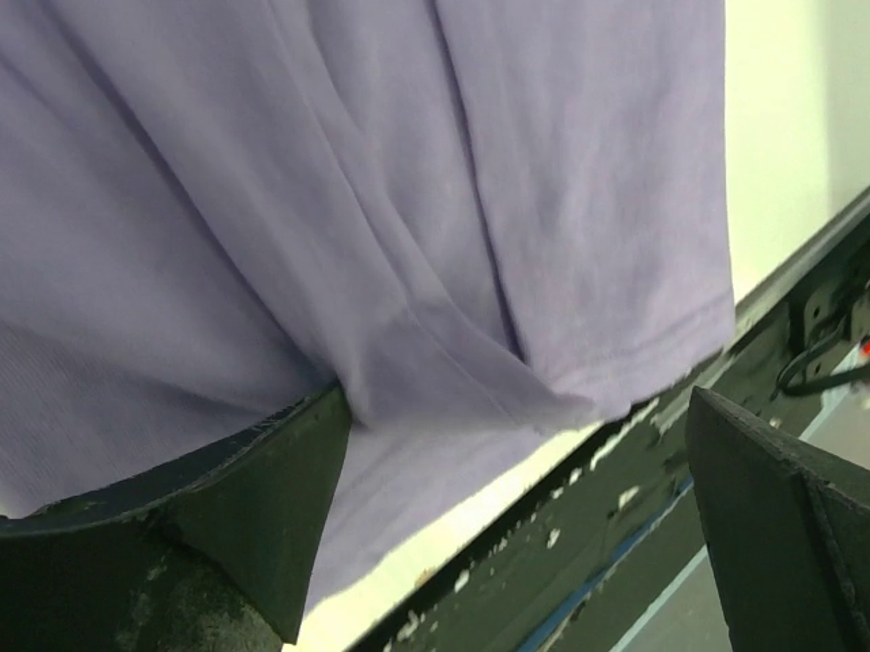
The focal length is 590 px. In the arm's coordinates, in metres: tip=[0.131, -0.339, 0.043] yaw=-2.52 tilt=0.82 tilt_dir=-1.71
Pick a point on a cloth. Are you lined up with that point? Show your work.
Cloth: at (279, 196)
Where the gripper would land, going straight down: (467, 371)
Offset right in the image: about -0.045 m
Offset up in the image: about 0.051 m
Image right, in the arm's axes = (cos(yaw), sin(yaw)) = (cos(-2.52), sin(-2.52)) = (-0.813, -0.582)
Image up, in the arm's axes = (-sin(yaw), cos(yaw)) = (0.582, -0.813)
Move = offset right * image right + offset up * image up = -0.045 * (-0.813, -0.582) + 0.051 * (0.582, -0.813) = (0.066, -0.015) m
New position = tip + move = (0.131, -0.339) + (0.066, -0.015) = (0.197, -0.354) m
Distance to move = sqrt(0.066^2 + (-0.015)^2) = 0.068 m
Lined up (within 0.02 m)? 0.068 >= 0.02, so no
